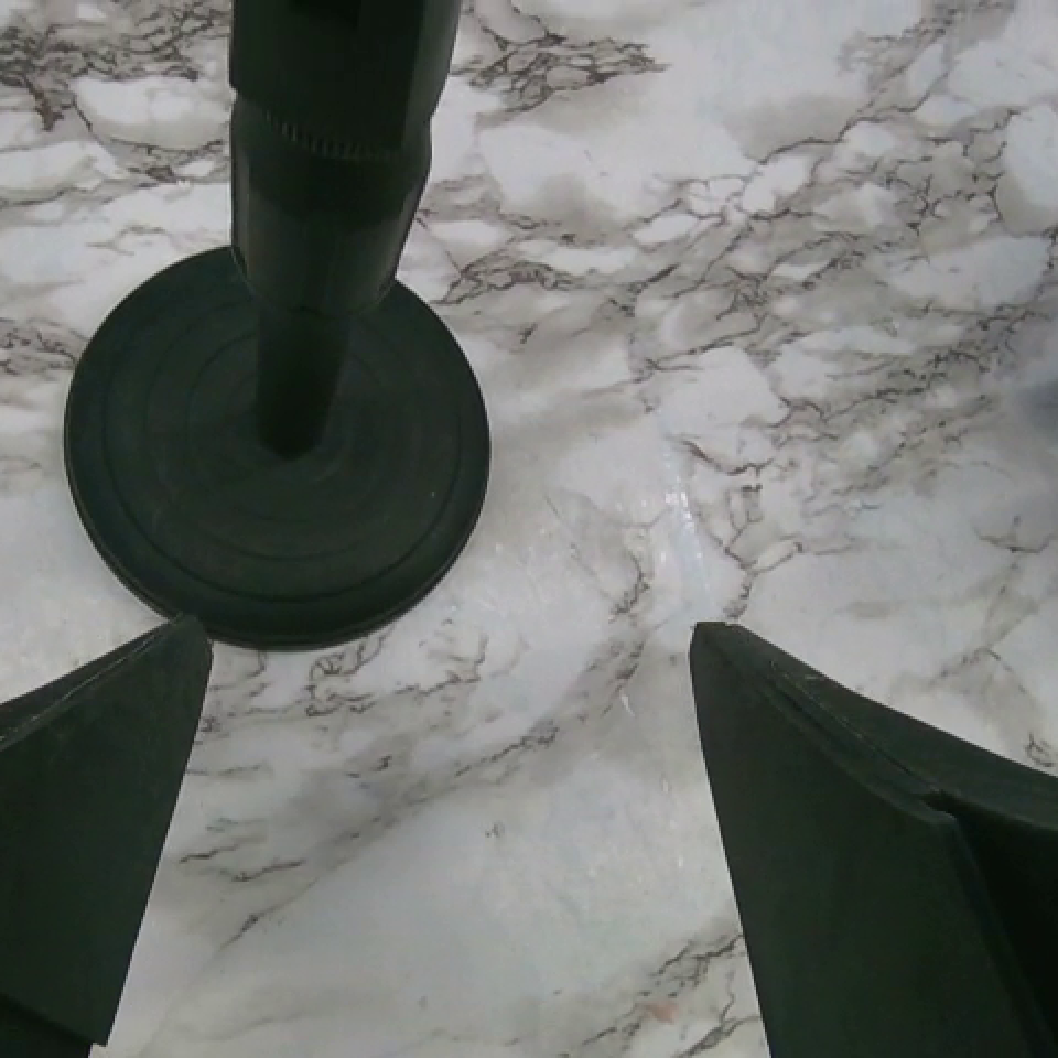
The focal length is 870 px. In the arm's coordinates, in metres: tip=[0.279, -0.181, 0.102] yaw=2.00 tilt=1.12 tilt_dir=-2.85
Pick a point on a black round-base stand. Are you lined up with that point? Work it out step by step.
Black round-base stand: at (300, 552)
Going straight down, the gripper lands at: (381, 680)
Gap right in the image ~ -0.024 m
Gap up in the image ~ 0.030 m
Image right, in the arm's axes = (cos(yaw), sin(yaw)) = (cos(2.00), sin(2.00)) = (-0.416, 0.909)
Image up, in the arm's axes = (-sin(yaw), cos(yaw)) = (-0.909, -0.416)
Move = gap right * image right + gap up * image up = -0.024 * (-0.416, 0.909) + 0.030 * (-0.909, -0.416) = (-0.017, -0.034) m
Goal = tip + move = (0.279, -0.181) + (-0.017, -0.034) = (0.262, -0.215) m
Length of the move = sqrt((-0.017)**2 + (-0.034)**2) = 0.038 m
Lined up (within 0.02 m)? 0.038 >= 0.02, so no
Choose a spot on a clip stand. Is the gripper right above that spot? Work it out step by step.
Clip stand: at (276, 428)
Going straight down, the gripper lands at: (381, 680)
Gap right in the image ~ -0.031 m
Gap up in the image ~ 0.055 m
Image right, in the arm's axes = (cos(yaw), sin(yaw)) = (cos(2.00), sin(2.00)) = (-0.416, 0.909)
Image up, in the arm's axes = (-sin(yaw), cos(yaw)) = (-0.909, -0.416)
Move = gap right * image right + gap up * image up = -0.031 * (-0.416, 0.909) + 0.055 * (-0.909, -0.416) = (-0.037, -0.051) m
Goal = tip + move = (0.279, -0.181) + (-0.037, -0.051) = (0.242, -0.232) m
Length of the move = sqrt((-0.037)**2 + (-0.051)**2) = 0.063 m
Lined up (within 0.02 m)? 0.063 >= 0.02, so no
